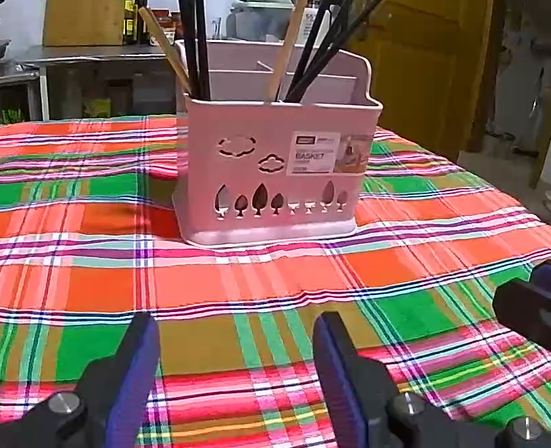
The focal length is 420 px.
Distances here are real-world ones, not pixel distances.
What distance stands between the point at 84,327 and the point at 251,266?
0.121m

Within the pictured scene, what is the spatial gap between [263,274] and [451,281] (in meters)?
0.142

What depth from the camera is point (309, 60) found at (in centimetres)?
27.3

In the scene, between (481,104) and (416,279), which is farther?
(481,104)

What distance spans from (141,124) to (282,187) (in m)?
0.349

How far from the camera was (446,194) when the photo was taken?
433mm

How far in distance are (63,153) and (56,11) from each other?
1270 millimetres

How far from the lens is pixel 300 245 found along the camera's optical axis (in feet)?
1.039

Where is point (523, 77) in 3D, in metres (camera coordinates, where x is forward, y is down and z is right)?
(3.280, -1.357, 2.404)

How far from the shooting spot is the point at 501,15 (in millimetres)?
2828

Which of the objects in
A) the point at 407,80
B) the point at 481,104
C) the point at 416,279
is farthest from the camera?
the point at 481,104

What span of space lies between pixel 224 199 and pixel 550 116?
10.434ft

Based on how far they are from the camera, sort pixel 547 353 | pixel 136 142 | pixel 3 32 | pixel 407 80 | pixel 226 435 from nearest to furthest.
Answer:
pixel 226 435 → pixel 547 353 → pixel 136 142 → pixel 3 32 → pixel 407 80

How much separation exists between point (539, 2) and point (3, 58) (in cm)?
403.2

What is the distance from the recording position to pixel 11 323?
0.658ft

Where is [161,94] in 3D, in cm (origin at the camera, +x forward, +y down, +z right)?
(154.5, -51.3, -44.6)

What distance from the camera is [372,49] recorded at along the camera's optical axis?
1558 mm

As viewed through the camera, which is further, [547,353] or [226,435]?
[547,353]

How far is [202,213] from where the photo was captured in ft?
0.973

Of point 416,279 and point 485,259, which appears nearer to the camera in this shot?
point 416,279

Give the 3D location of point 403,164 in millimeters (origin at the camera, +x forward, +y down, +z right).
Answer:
(500, -73, 161)

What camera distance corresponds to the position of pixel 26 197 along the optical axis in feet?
1.048

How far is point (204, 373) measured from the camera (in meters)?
0.201
